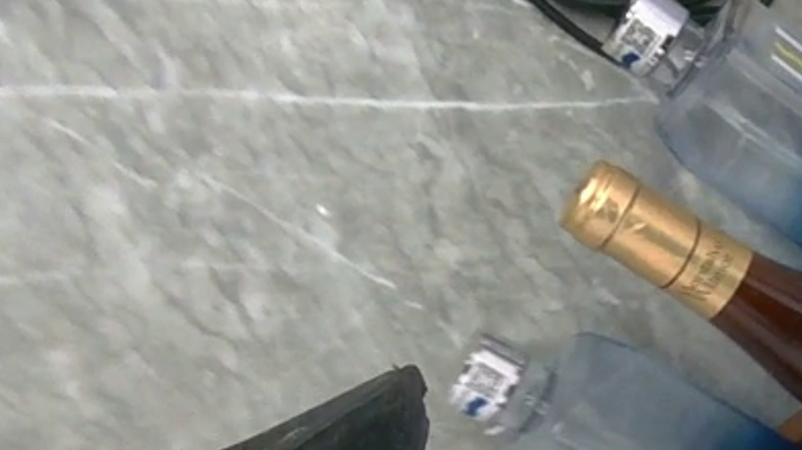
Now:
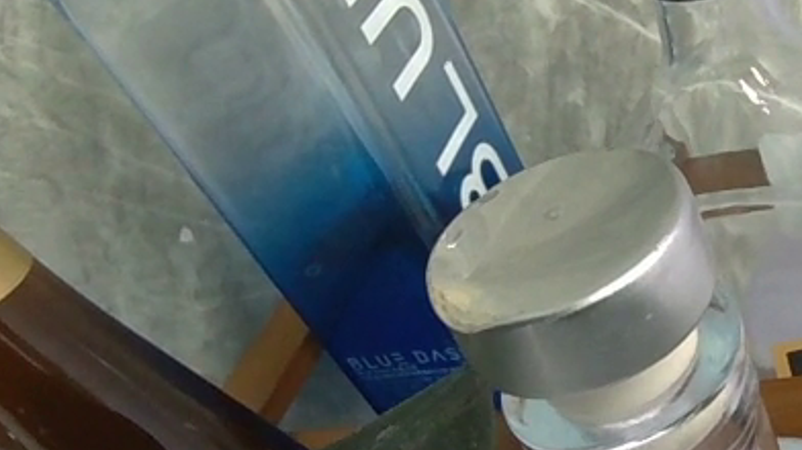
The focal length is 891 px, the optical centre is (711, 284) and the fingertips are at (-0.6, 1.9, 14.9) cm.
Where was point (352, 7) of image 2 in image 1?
out of view
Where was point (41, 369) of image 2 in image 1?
[771, 302]
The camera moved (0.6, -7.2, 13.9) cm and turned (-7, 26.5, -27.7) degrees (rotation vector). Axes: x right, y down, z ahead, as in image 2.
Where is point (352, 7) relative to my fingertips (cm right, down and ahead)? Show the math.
Same point in image 1: out of view, so can't triangulate
Depth: about 20.1 cm
Right of the camera = (x - centre x) * depth / focal length = (352 - 711) * 20.1 / 891 = -8.1 cm
Down from the camera = (y - centre y) * depth / focal length = (7 - 284) * 20.1 / 891 = -6.2 cm
From the fingertips = (right, down, depth) - fingertips = (-8.1, -6.2, 20.1) - (-0.6, 1.9, 14.9) = (-7.5, -8.1, 5.2) cm
Between the fingers? no
